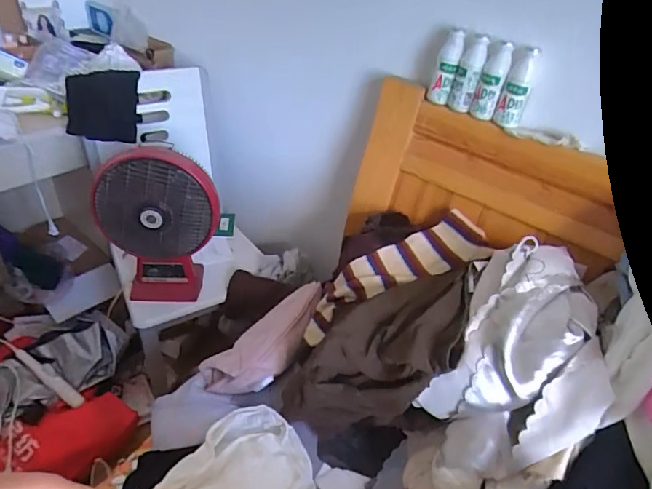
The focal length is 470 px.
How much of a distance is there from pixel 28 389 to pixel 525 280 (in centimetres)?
127.2

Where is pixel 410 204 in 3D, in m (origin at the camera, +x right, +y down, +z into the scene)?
(0.190, -0.091, 1.057)

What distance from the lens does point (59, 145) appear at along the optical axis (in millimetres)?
1301

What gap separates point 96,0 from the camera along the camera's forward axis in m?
1.85

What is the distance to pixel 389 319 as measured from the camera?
82.8 cm

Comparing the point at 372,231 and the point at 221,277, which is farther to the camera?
the point at 221,277

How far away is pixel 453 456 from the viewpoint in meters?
0.70

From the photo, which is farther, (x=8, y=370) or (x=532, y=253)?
(x=8, y=370)

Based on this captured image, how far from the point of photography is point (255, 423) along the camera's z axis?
0.85 meters

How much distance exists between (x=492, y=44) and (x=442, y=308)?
1.626 ft

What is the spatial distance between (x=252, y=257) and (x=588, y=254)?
0.88 metres

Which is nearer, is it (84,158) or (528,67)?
(528,67)

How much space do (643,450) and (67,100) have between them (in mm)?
1541

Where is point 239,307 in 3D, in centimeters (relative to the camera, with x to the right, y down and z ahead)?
(-23.7, 17.3, 128.0)

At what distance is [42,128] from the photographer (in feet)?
4.12

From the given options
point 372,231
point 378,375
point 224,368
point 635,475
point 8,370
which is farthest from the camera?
point 8,370

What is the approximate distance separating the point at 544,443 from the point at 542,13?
82.7 centimetres

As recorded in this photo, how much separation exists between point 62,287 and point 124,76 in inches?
28.77

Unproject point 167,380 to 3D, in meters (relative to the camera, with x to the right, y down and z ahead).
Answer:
(-0.505, 0.431, 1.483)

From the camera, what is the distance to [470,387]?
0.72 metres

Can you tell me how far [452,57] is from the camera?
0.92 m

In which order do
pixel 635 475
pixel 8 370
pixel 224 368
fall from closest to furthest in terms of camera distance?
pixel 635 475, pixel 224 368, pixel 8 370

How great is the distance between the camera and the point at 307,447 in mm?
828
